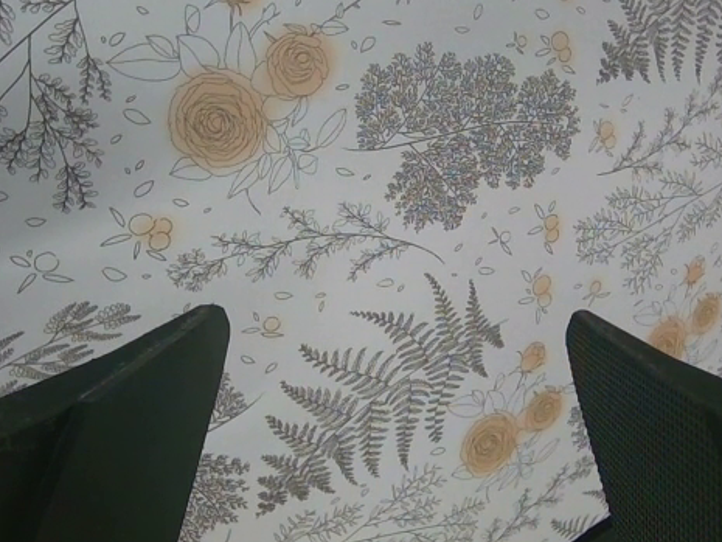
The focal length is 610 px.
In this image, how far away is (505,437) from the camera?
36.3 cm

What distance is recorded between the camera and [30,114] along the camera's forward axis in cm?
22.2

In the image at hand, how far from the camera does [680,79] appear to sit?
34.5 centimetres

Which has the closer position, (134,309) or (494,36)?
(134,309)

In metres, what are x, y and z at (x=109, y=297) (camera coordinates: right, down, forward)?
(-0.101, 0.010, 0.250)

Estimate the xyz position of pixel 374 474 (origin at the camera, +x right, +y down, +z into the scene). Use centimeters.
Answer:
(0.8, 10.9, 33.0)

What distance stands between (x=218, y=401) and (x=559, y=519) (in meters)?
0.256

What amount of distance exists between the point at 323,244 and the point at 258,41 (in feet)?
0.301

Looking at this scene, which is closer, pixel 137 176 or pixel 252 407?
pixel 137 176

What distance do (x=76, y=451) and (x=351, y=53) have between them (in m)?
0.216

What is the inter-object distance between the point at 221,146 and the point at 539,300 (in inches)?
7.76

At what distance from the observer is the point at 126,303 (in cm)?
25.4

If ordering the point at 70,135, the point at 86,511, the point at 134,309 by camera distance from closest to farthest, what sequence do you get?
the point at 86,511, the point at 70,135, the point at 134,309

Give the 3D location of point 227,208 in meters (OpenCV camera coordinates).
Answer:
(-0.056, -0.026, 0.259)

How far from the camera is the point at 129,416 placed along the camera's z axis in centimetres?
10.2

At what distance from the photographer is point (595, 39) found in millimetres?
312

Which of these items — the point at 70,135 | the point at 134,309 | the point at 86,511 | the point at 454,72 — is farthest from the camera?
the point at 454,72

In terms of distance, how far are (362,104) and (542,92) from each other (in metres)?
0.102

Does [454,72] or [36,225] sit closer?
[36,225]

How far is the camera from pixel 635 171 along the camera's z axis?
0.349 meters

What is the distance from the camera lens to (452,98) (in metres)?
0.287

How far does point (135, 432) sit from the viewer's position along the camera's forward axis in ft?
0.341

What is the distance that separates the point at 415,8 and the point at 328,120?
2.54 inches
